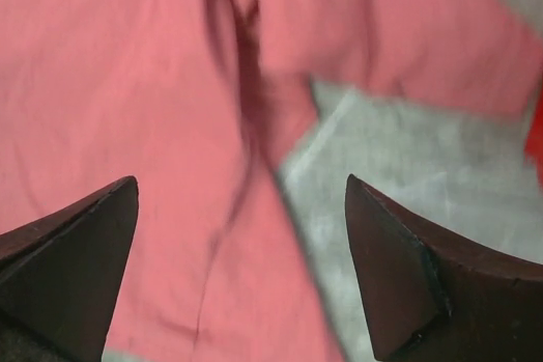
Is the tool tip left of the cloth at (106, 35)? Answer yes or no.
No
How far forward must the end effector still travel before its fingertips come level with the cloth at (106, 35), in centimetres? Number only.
18.2
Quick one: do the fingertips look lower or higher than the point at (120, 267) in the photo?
Higher
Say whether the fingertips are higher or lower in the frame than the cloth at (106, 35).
Lower
